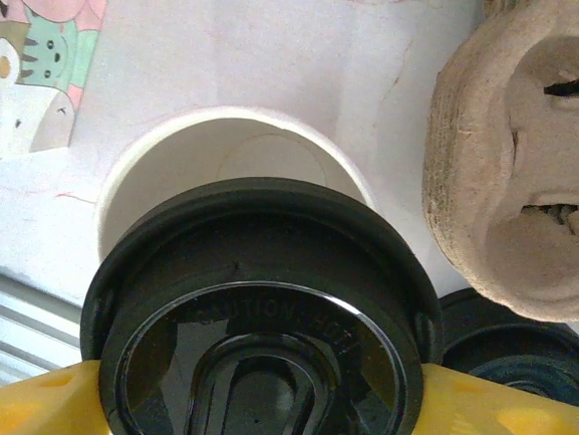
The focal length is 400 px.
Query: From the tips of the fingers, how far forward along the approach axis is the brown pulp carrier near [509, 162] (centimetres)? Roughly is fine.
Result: 5
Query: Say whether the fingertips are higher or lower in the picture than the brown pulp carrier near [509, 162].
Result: lower
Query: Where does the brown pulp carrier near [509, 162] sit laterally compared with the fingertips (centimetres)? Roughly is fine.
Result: 8 to the right
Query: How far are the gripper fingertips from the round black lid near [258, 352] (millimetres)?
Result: 16
